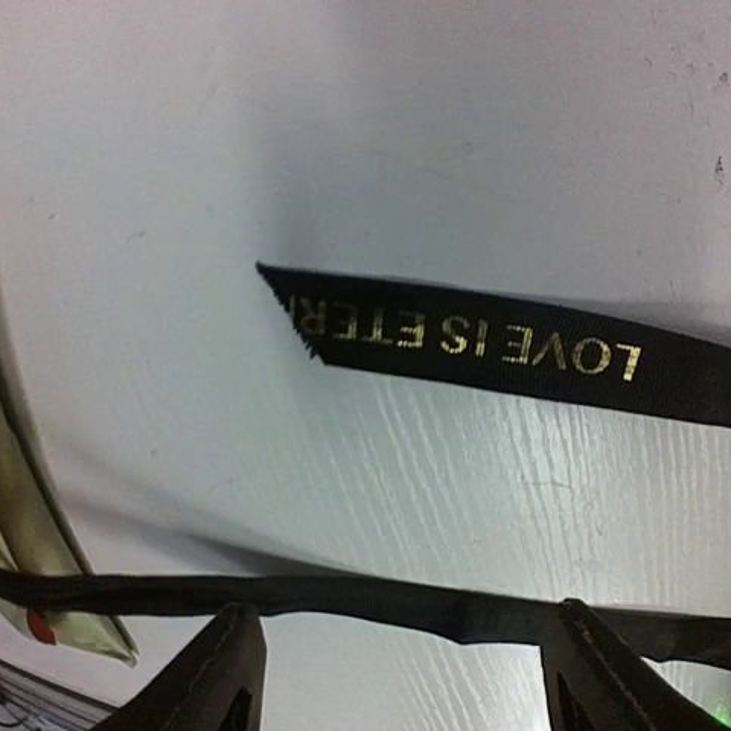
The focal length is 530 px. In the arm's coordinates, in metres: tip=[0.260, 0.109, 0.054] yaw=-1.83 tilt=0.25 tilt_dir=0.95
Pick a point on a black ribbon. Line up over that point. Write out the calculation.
Black ribbon: at (401, 328)
Going straight down, the gripper lands at: (457, 470)
Offset right in the picture ~ -0.016 m
Offset up in the picture ~ 0.041 m
Picture right, in the arm's axes = (cos(yaw), sin(yaw)) = (cos(-1.83), sin(-1.83)) = (-0.256, -0.967)
Picture up, in the arm's axes = (-sin(yaw), cos(yaw)) = (0.967, -0.256)
Move = offset right * picture right + offset up * picture up = -0.016 * (-0.256, -0.967) + 0.041 * (0.967, -0.256) = (0.044, 0.005) m
Goal = tip + move = (0.260, 0.109) + (0.044, 0.005) = (0.304, 0.114) m
Distance to move = sqrt(0.044**2 + 0.005**2) = 0.044 m
Already lined up (within 0.02 m)? 0.044 >= 0.02, so no
